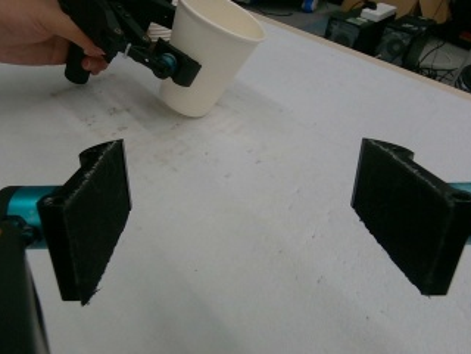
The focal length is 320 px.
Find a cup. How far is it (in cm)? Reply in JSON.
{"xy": [217, 33], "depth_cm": 24.3}
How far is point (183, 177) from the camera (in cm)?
25.0
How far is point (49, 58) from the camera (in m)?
0.30
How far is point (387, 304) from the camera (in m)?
0.18
